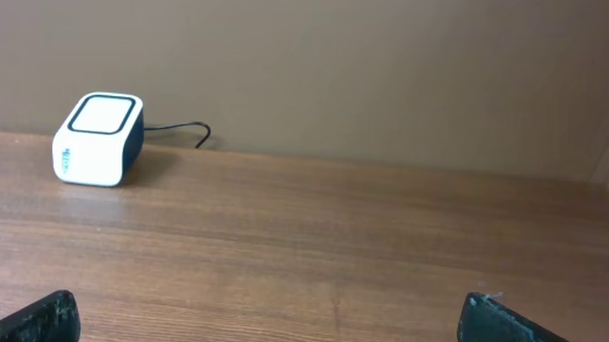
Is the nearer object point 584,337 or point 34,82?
point 584,337

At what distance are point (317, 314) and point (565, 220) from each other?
409 millimetres

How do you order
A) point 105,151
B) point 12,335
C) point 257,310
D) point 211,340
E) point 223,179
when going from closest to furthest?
point 12,335
point 211,340
point 257,310
point 105,151
point 223,179

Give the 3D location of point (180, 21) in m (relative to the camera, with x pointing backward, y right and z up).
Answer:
(-0.555, -0.180, 0.217)

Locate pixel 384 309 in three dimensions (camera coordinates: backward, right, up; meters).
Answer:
(-0.362, 0.070, -0.124)

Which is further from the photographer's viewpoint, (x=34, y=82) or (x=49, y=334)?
(x=34, y=82)

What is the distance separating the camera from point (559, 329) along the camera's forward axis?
1.223ft

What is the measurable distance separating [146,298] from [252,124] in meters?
0.354

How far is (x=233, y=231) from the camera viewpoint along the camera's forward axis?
43.4cm

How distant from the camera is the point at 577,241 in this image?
51.8cm

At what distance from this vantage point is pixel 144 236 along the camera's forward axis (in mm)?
405

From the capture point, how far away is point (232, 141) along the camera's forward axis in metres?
0.638

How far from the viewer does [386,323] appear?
347 mm

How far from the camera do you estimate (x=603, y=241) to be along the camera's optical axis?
0.527 meters

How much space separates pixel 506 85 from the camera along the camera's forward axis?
62.3 centimetres

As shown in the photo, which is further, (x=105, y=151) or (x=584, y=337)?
(x=105, y=151)

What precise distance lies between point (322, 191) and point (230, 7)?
0.955ft

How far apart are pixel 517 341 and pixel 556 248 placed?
1.623 feet

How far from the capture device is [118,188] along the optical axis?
1.589ft

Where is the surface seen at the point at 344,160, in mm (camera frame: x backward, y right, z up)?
(-663, 63, 18)

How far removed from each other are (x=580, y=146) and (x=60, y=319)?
0.773m

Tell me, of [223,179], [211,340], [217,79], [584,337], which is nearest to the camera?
[211,340]

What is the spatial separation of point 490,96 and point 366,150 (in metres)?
0.203
